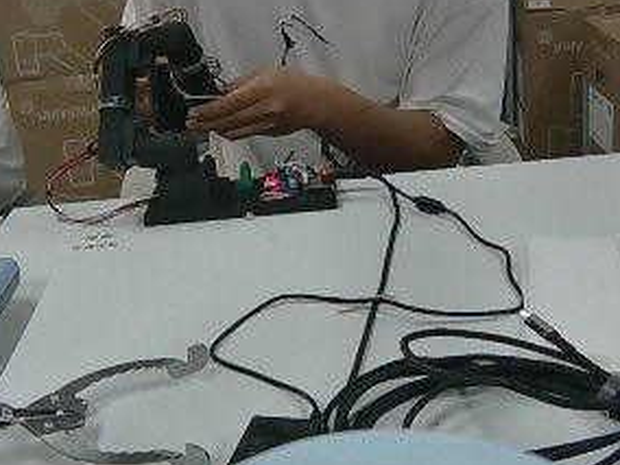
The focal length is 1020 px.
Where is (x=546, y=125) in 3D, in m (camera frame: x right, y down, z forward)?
(0.704, -0.318, 3.024)

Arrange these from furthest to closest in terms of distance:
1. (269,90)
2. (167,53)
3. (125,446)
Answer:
(269,90)
(167,53)
(125,446)

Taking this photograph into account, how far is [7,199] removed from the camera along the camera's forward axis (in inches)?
53.80

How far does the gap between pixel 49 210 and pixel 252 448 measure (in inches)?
22.65

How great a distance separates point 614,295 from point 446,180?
31.1cm

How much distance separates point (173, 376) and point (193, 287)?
0.147 meters

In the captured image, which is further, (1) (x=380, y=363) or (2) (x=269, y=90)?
(2) (x=269, y=90)

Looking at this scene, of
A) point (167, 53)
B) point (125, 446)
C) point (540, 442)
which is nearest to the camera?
point (540, 442)

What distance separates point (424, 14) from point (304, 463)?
4.212 ft

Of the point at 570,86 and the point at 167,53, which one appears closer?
the point at 167,53

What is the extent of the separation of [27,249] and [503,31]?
29.27 inches

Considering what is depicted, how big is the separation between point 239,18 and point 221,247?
49.2cm

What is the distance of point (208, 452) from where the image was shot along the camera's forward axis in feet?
2.127

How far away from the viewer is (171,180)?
1039 mm

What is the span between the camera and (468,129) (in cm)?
141.9

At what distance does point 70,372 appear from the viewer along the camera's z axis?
765mm

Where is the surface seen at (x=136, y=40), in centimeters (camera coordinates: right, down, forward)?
(-18.2, -20.2, 107.1)

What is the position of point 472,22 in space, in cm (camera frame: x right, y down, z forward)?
(21.9, -28.3, 137.4)

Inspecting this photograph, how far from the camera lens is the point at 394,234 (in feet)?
3.099

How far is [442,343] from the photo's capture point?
757 mm

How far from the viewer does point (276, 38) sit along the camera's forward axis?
1.356 m

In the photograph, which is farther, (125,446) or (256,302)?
(256,302)

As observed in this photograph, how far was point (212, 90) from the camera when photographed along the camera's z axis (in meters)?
1.145
